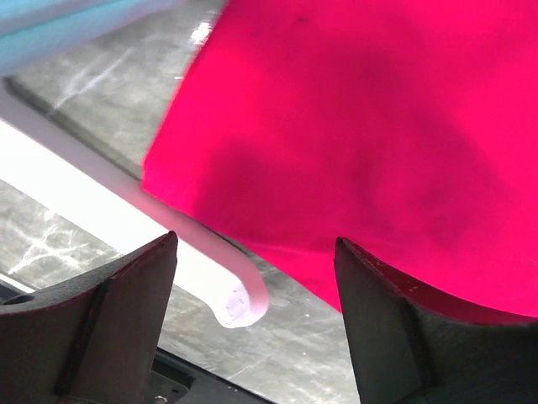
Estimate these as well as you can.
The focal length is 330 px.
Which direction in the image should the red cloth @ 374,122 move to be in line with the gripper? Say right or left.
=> left
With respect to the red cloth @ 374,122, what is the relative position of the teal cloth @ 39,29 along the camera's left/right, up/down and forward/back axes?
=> left: 126 mm, up: 30 mm and back: 15 mm
